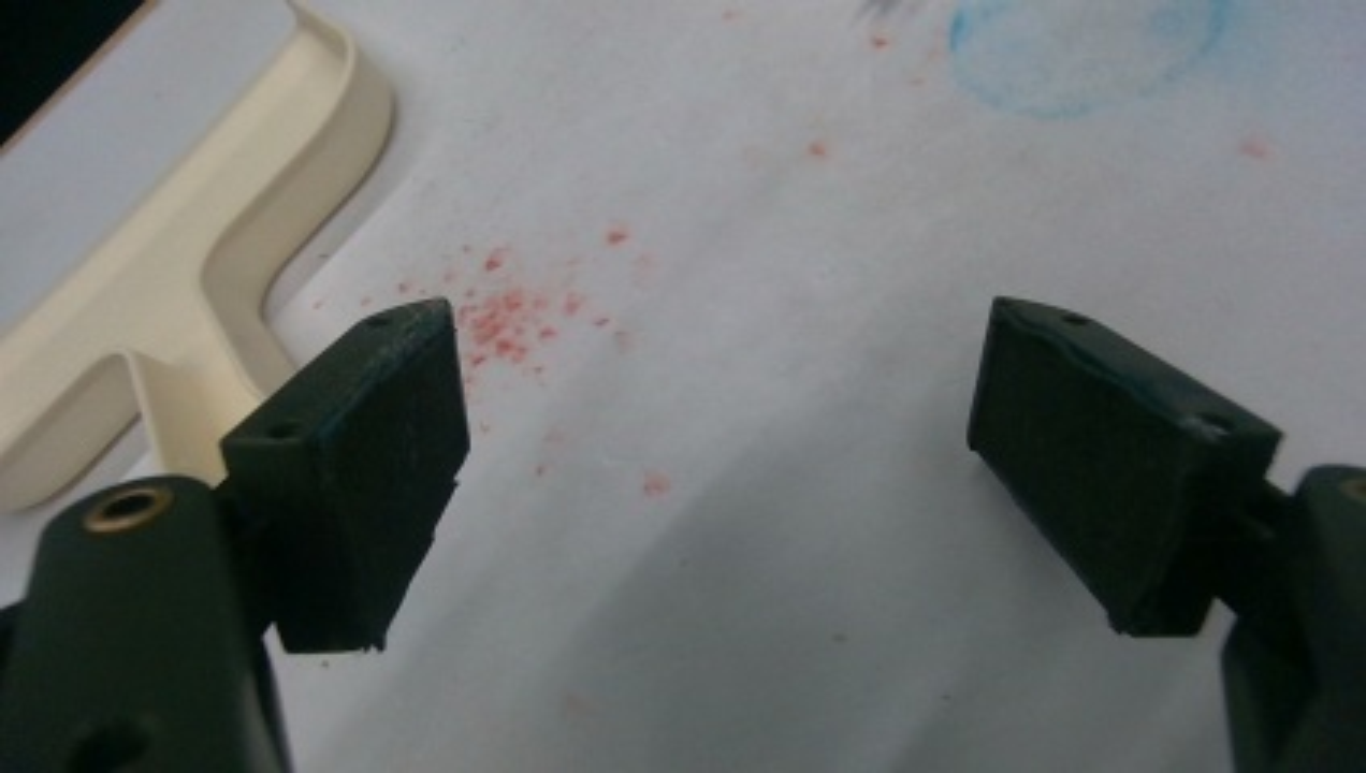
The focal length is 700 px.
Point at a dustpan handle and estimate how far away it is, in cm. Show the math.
Position in the image: (175, 307)
Opposite edges: (22, 510), (388, 86)
Size in the image = sqrt((388 - 22)**2 + (510 - 86)**2) = 560 px
Real size ~ 15.2 cm
Depth = focal length * real size / size in the image = 700 * 15.2 / 560 = 19.0 cm
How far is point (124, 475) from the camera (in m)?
0.184
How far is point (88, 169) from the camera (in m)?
0.280
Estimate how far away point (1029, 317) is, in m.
0.085
